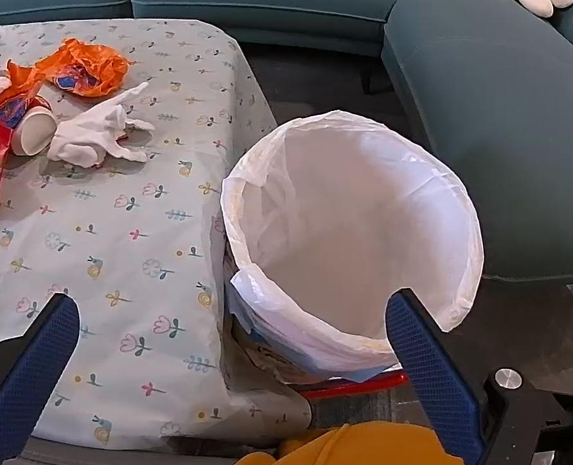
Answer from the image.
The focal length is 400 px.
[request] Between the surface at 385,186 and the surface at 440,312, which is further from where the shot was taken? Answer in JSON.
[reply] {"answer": "surface at 385,186"}
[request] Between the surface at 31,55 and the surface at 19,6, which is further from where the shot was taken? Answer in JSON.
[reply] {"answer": "surface at 19,6"}
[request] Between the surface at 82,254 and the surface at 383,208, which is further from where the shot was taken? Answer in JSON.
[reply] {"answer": "surface at 383,208"}
